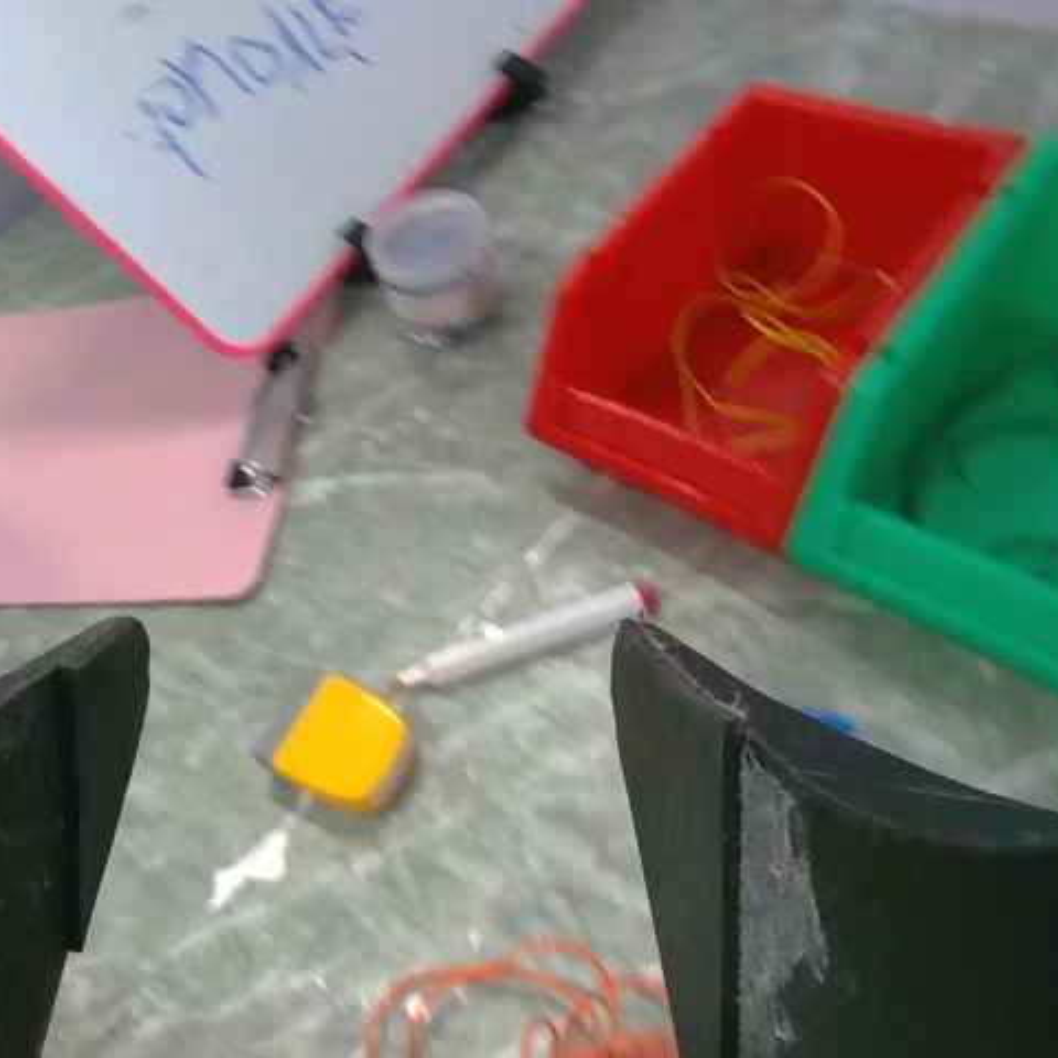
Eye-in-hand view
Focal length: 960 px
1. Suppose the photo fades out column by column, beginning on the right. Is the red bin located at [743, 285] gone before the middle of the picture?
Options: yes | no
yes
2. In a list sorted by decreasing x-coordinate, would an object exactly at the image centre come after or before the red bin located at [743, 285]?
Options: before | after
after
